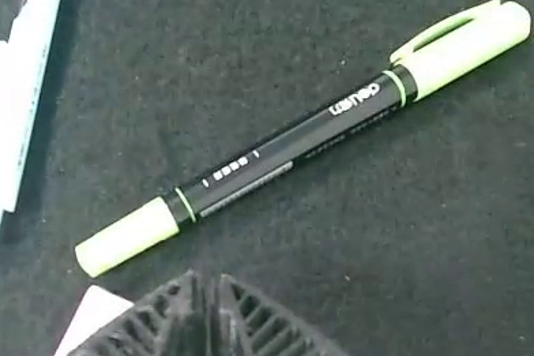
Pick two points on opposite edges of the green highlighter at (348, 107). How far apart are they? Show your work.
Real span ≈ 14.2 cm
Endpoints: (79, 262), (522, 8)
Apparent span = √((522 - 79)² + (262 - 8)²) = 511 px
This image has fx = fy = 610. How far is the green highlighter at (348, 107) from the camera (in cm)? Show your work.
Depth = focal length · real span / apparent span = 610 · 14.2 / 511 = 17.0 cm
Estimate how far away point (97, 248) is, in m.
0.158
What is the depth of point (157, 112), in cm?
17.6
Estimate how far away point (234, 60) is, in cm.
18.1
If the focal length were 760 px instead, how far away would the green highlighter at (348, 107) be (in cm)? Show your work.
Depth = focal length · real span / apparent span = 760 · 14.2 / 511 = 21.1 cm
